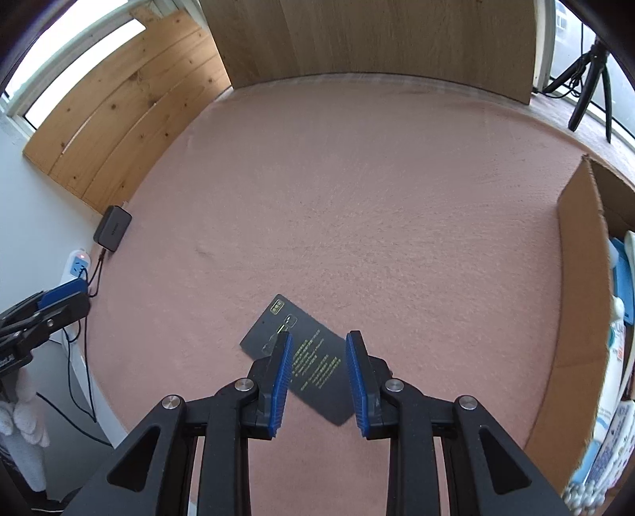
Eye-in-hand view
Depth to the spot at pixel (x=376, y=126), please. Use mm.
About 221mm.
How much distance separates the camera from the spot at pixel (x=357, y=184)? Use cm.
19.8cm.
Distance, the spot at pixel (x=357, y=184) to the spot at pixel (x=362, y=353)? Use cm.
15.0cm
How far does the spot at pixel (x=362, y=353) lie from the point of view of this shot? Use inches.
I'd say 3.8in.
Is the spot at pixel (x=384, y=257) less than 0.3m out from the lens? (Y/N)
Y
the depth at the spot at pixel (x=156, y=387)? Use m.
Close to 0.181m.
